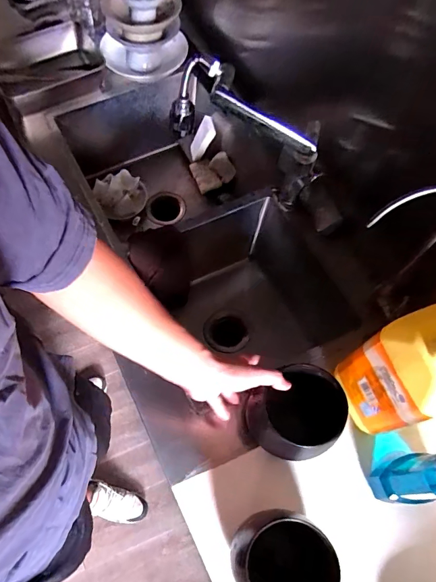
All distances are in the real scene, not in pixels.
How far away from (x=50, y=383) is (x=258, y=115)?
53.6 centimetres

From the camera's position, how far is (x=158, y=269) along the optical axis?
0.81m

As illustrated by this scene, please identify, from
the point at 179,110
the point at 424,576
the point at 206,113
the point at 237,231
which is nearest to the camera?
the point at 424,576

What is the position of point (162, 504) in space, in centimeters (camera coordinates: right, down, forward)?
(-19.7, 76.0, 127.0)

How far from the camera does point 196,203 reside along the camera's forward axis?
1.11 meters

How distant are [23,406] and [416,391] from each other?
1.455 ft

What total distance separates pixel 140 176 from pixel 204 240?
0.36 meters

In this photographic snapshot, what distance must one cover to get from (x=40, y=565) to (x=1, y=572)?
184 mm

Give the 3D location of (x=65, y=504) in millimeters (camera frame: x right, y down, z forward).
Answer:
(-205, 287, 463)

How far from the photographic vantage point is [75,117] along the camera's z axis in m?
1.04

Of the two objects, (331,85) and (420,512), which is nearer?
(420,512)

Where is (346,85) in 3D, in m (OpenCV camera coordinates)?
(0.261, -0.421, 0.992)

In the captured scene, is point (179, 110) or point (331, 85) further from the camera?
point (331, 85)

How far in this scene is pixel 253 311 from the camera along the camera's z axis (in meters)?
1.09

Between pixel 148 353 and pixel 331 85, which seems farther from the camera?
pixel 331 85

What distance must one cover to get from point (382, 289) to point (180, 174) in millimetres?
648

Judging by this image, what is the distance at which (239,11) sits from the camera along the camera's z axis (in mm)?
1067

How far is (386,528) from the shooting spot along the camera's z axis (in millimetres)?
589

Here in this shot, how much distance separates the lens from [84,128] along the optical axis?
42.01 inches

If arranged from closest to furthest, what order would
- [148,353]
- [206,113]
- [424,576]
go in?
[148,353] → [424,576] → [206,113]

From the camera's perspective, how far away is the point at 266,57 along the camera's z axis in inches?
42.66

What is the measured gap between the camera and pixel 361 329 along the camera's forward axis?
0.72 meters

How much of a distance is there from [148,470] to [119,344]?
106.0 cm
